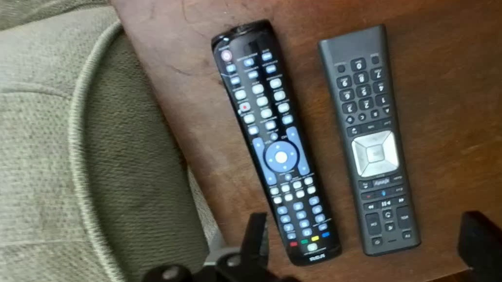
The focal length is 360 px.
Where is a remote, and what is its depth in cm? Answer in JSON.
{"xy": [353, 52], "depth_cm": 28.3}
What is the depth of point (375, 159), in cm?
30.7
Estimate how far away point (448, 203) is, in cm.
33.6
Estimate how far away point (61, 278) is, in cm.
21.9
